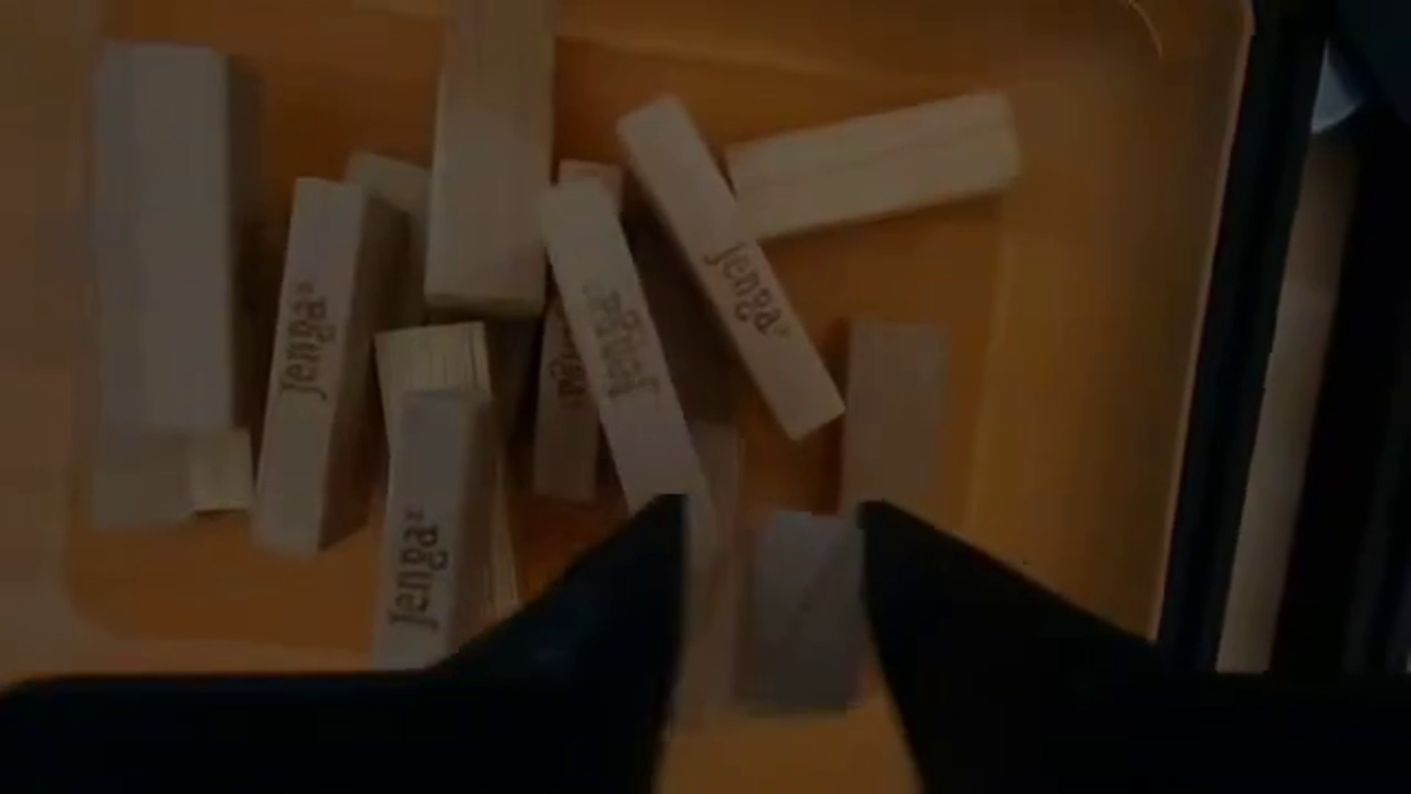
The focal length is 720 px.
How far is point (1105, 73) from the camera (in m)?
0.16
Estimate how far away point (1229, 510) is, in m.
0.19
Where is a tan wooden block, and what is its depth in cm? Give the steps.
Pixel: (673, 166)
Opposite edges: (643, 109), (816, 429)
Span in pixels = √((816 - 643)² + (429 - 109)²) = 364 px
Actual span ≈ 7.7 cm
Depth = focal length × actual span / span in pixels = 720 × 7.7 / 364 = 15.2 cm
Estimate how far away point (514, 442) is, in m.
0.17
